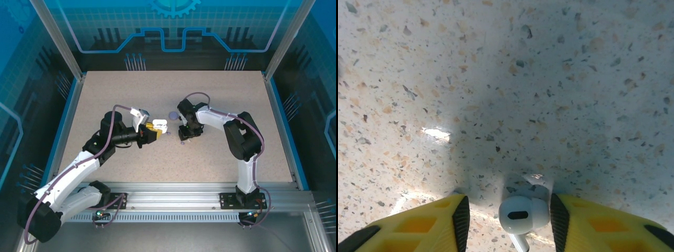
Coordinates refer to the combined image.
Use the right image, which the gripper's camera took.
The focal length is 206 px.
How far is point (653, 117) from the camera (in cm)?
7.3
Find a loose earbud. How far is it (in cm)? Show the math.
Location: (523, 211)
Opposite edges: (509, 235), (535, 197)
Size in pixels = √((535 - 509)² + (235 - 197)²) = 46 px
Physical size ≈ 1.9 cm
Depth = focal length · physical size / size in pixels = 206 · 1.9 / 46 = 8.5 cm
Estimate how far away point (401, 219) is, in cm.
6.7
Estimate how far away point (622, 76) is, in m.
0.070
